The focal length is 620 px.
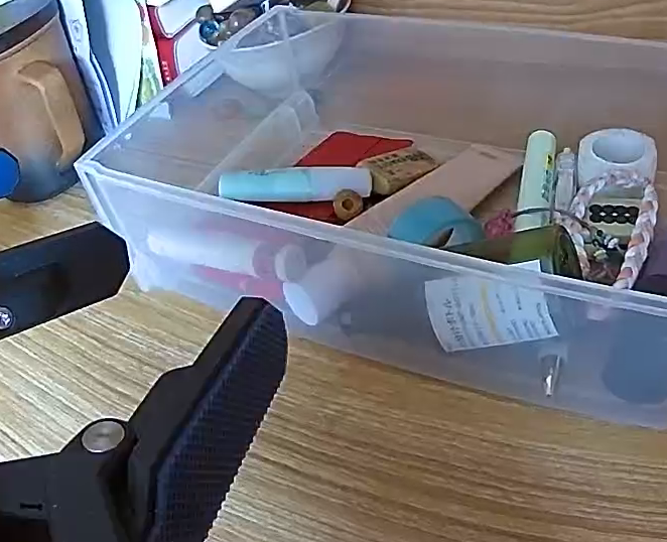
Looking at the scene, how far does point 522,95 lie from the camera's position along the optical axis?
0.298 metres

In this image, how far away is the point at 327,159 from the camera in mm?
341

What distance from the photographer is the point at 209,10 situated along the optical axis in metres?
0.406

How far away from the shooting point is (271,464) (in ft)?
0.751

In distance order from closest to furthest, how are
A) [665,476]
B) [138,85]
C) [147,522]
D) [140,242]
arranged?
[147,522], [665,476], [140,242], [138,85]

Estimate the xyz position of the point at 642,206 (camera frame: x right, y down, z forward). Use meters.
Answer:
(0.126, -0.024, 0.231)

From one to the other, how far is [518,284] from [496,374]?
0.057 meters

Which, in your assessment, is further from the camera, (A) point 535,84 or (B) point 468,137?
(B) point 468,137

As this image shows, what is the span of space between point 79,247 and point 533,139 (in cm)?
23.9

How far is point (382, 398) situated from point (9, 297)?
0.150 meters

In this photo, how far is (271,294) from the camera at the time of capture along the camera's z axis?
25.3 cm

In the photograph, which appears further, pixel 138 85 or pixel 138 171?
pixel 138 85

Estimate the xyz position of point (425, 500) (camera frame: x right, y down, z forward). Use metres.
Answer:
(0.028, 0.080, 0.205)

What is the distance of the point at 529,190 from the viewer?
0.278 metres

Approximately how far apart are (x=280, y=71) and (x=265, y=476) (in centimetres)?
23.4

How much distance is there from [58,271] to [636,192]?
232mm

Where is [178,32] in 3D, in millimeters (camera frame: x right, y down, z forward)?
(-116, -159, 407)

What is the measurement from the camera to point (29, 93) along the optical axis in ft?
1.114

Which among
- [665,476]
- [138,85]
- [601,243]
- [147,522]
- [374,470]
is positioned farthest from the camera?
[138,85]

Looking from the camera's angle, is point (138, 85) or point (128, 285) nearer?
point (128, 285)

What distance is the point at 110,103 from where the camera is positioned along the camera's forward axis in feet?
1.317

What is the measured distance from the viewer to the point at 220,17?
1.313 feet

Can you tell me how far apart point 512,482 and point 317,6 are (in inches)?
12.11
